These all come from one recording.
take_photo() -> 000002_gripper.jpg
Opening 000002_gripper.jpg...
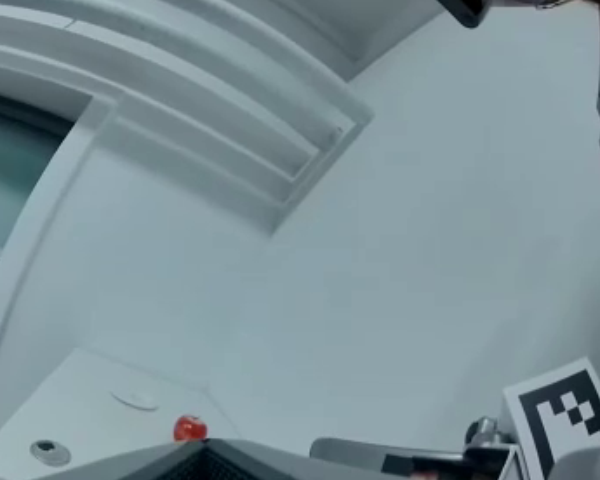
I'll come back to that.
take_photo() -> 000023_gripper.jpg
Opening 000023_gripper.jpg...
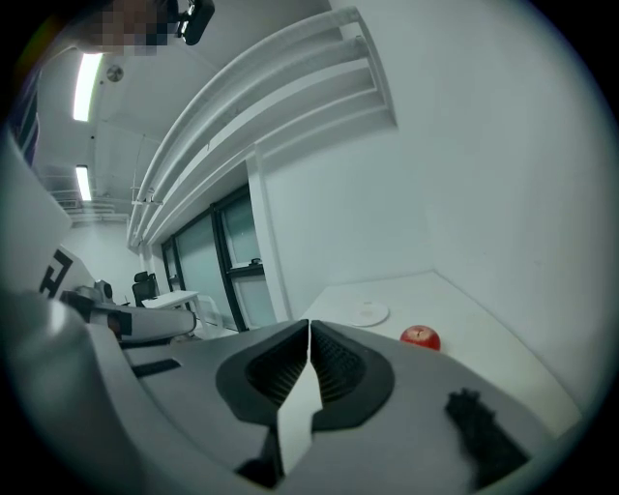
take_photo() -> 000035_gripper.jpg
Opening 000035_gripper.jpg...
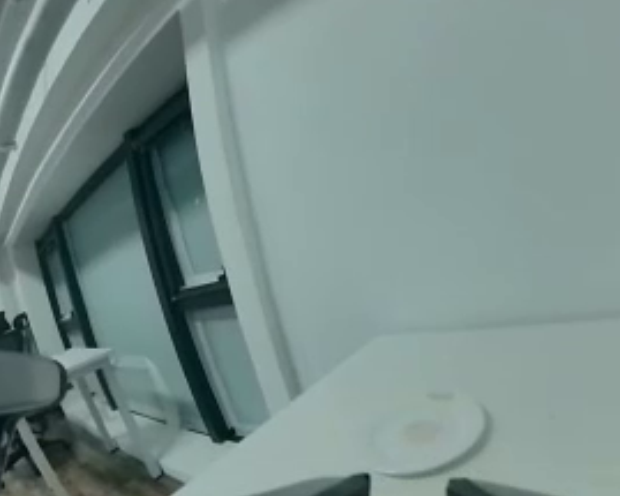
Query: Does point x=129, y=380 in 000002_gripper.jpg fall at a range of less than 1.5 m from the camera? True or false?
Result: true
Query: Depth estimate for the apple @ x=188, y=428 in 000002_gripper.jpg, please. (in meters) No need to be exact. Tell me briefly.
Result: Looks like 0.43 m.
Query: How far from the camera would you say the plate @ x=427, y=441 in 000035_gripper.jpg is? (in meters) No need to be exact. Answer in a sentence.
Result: It's roughly 0.32 m from the lens.
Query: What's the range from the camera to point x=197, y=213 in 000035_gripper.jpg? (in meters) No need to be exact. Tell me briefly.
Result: Approximately 1.68 m.
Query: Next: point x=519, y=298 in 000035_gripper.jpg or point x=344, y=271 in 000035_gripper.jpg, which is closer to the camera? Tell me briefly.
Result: Point x=519, y=298 in 000035_gripper.jpg, I think.
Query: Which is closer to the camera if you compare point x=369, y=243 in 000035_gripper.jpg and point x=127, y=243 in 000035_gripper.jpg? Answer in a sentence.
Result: Point x=369, y=243 in 000035_gripper.jpg is closest.
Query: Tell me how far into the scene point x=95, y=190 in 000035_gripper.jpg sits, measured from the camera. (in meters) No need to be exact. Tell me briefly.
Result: 2.37 m, roughly.
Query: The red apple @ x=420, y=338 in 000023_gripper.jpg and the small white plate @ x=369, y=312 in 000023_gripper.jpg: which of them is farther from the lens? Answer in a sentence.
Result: That's the small white plate.
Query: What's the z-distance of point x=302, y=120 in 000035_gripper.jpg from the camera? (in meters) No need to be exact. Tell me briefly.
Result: 0.83 m or so.
